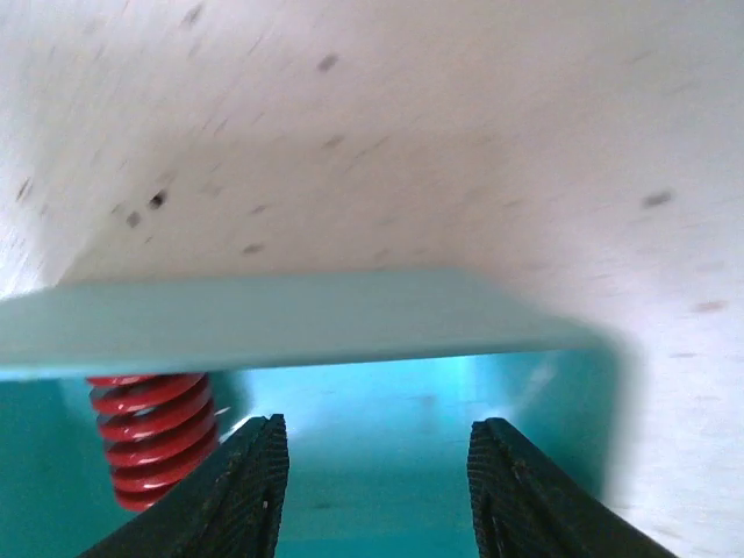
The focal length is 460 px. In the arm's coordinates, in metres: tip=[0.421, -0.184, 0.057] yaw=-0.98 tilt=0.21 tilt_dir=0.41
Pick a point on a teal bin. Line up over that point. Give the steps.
Teal bin: at (384, 378)
Where the gripper would land: (378, 358)
Gap right in the image ≈ 0.003 m
Gap up in the image ≈ -0.007 m
Image right, in the arm's axes = (cos(yaw), sin(yaw)) = (cos(-0.98), sin(-0.98)) = (0.557, -0.830)
Image up, in the arm's axes = (-sin(yaw), cos(yaw)) = (0.830, 0.557)
Move = gap right × image right + gap up × image up = 0.003 × (0.557, -0.830) + (-0.007) × (0.830, 0.557) = (-0.004, -0.006) m
Goal = tip + move = (0.421, -0.184) + (-0.004, -0.006) = (0.417, -0.190) m
Length of the move = √((-0.004)² + (-0.006)²) = 0.007 m
Lined up before moving (within 0.02 m)? 0.007 < 0.02, so yes
